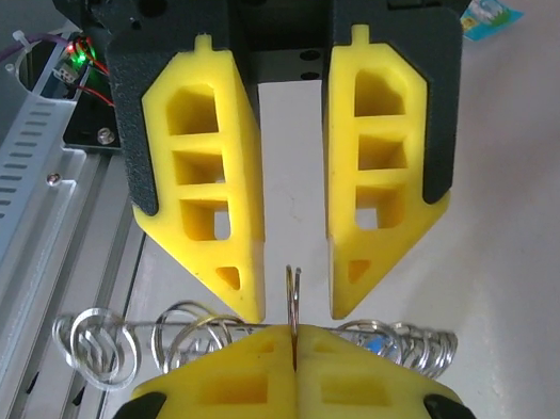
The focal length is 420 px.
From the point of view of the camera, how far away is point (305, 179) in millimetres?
335

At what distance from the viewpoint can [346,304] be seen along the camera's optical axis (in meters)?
0.10

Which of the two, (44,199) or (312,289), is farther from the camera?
(44,199)

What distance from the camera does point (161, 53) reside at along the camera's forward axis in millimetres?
88

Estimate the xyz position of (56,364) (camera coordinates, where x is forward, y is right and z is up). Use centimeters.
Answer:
(26.1, -13.7, -9.5)

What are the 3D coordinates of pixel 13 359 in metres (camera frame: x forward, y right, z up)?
(0.260, -0.163, -0.092)

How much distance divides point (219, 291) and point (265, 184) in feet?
0.78

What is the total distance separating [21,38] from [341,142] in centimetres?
41.1

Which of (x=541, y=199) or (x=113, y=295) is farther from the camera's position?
(x=541, y=199)

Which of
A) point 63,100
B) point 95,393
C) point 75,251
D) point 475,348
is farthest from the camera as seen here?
point 63,100

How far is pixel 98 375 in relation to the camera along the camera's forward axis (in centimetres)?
25.6

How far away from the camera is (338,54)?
0.281ft

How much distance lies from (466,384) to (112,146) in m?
0.30

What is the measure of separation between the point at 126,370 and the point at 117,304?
0.04m

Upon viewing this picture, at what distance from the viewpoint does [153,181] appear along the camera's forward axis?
0.09m

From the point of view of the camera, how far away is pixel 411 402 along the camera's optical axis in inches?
2.43

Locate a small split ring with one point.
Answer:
(293, 288)

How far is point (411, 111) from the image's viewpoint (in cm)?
8.7
